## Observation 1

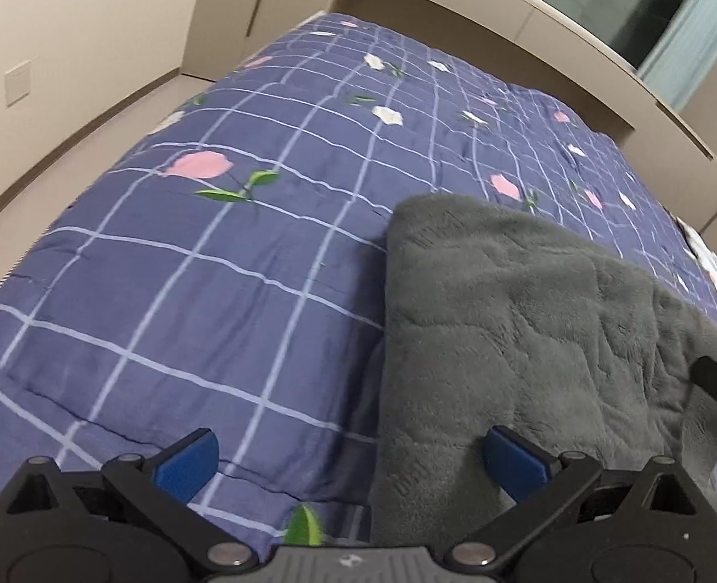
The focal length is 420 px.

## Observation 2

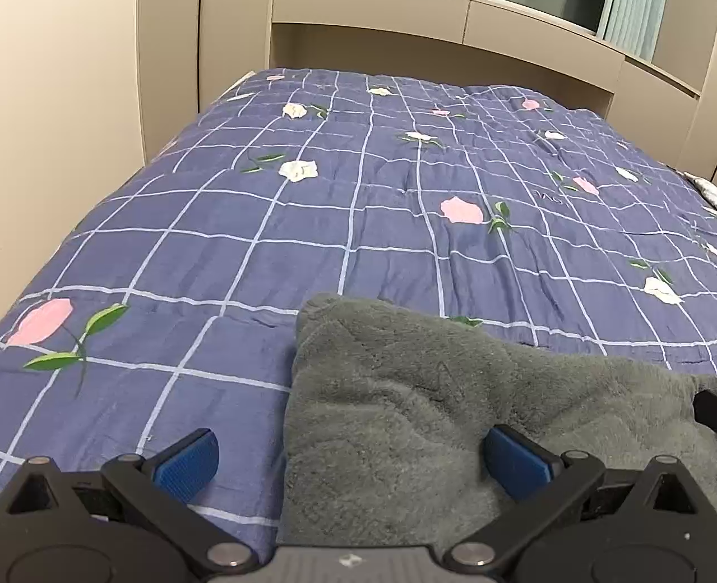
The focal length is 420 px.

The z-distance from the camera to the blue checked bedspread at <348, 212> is 35 cm.
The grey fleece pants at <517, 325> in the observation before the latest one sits 17 cm from the camera.
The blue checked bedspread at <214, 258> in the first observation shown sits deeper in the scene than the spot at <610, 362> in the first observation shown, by 5 cm.
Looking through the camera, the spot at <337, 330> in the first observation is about 23 cm away.
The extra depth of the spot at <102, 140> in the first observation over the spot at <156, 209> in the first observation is 86 cm.
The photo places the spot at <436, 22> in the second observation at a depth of 126 cm.
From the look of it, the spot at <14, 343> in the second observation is 19 cm from the camera.
